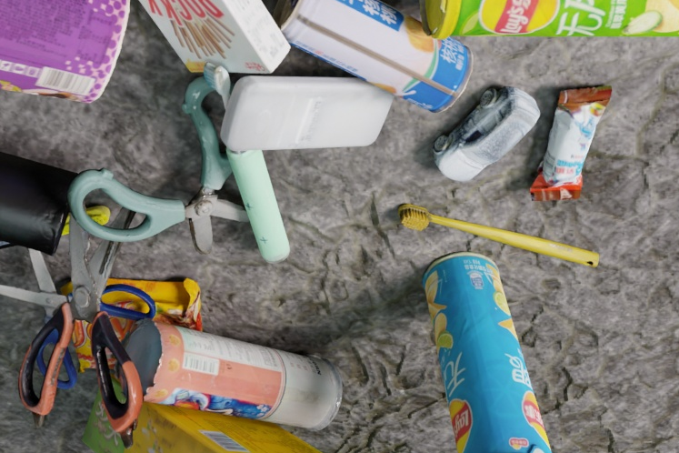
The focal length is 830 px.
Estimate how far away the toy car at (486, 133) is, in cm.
64.2
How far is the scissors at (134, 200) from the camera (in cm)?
64.0
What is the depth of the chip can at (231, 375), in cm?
75.9
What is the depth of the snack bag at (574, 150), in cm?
65.0
